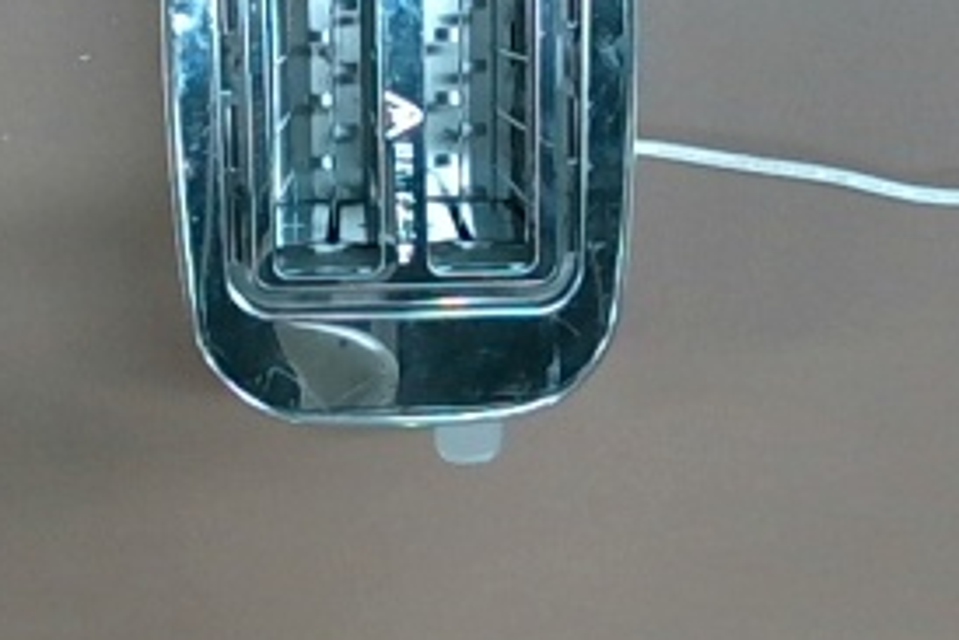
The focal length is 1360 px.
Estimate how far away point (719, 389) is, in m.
0.656
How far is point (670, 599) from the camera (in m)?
0.676
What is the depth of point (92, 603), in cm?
67.3
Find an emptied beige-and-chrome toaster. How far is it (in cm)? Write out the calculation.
Location: (404, 47)
Endpoints: (162, 48), (631, 48)
Apparent size = 631 - 162 = 469 px
Actual size ≈ 15.6 cm
Distance = focal length · actual size / apparent size = 1360 · 15.6 / 469 = 45.2 cm
